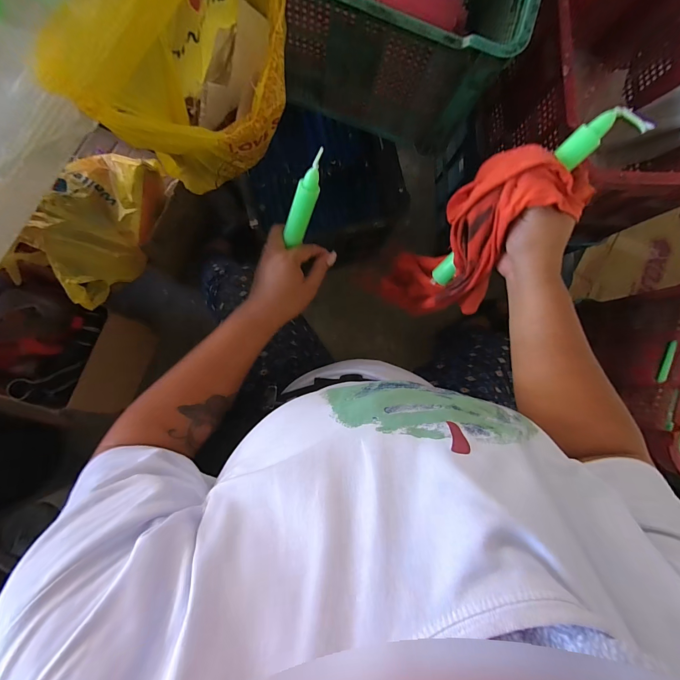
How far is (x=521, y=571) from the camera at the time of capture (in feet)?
0.477

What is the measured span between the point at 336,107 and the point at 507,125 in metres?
0.402

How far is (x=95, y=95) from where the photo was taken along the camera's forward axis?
0.332m

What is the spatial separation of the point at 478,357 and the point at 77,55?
2.127 ft

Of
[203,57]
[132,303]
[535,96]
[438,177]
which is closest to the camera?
[203,57]

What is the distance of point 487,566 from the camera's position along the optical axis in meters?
0.145

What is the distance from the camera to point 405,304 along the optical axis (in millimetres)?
475

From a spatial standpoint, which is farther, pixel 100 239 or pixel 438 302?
pixel 100 239

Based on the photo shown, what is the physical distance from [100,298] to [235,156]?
0.408m

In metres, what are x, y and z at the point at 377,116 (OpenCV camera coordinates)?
(0.086, -0.506, 0.752)

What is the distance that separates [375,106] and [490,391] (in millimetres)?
646

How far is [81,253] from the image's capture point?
656 millimetres

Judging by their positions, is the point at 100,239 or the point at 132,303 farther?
the point at 132,303

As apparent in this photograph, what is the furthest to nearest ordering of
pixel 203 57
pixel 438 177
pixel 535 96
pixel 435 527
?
pixel 438 177 → pixel 535 96 → pixel 203 57 → pixel 435 527

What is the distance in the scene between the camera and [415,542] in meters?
0.159

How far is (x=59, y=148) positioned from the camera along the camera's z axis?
1.074ft

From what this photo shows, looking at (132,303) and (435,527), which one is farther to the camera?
(132,303)

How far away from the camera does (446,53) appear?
547 mm

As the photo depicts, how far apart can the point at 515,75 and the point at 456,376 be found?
0.686 metres

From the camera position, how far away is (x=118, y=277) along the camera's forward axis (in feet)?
2.328

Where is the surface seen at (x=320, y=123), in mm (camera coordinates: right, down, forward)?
(-53, -596, 913)

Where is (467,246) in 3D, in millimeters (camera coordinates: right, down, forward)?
(136, -100, 354)

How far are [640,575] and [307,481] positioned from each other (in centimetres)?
18.4
